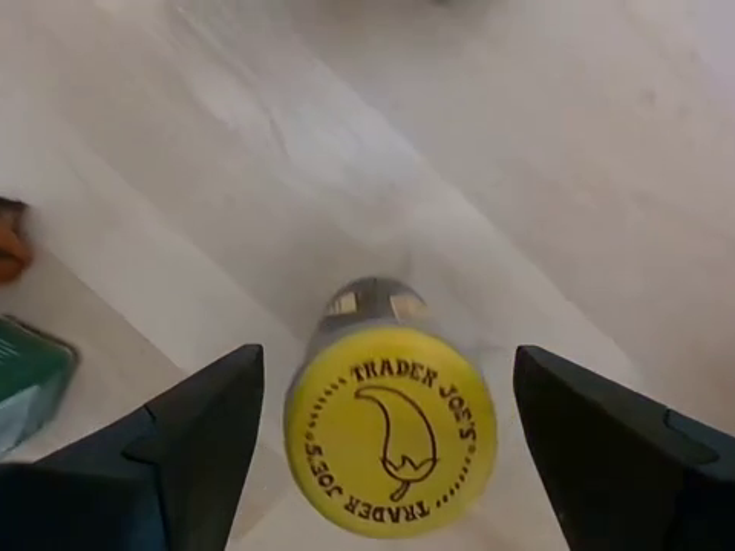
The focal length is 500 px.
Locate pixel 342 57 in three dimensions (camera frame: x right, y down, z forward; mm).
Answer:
(-11, -90, 205)

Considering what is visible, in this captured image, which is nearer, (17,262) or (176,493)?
(176,493)

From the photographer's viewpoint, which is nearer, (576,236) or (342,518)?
(342,518)

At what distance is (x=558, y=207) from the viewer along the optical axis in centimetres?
21.4

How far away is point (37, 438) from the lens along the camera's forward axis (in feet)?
0.73

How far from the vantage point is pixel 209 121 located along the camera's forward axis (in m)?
0.21

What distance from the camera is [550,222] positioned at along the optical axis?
0.21m

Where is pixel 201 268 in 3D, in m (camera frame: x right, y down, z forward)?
(-0.073, -0.003, 0.214)

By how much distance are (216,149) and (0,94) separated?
97 millimetres

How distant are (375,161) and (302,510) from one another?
16.2 cm

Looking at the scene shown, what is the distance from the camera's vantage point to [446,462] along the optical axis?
10.8 cm

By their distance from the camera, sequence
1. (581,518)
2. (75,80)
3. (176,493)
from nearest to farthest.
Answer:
(176,493) < (581,518) < (75,80)

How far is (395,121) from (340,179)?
3.3 cm

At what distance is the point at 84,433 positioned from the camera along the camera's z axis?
22.2 cm

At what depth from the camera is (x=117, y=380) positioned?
0.22 metres

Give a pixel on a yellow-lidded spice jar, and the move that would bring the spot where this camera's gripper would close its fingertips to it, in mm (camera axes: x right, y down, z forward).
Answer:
(389, 429), offset (0, 14, -2)

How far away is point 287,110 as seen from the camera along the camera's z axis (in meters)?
0.21
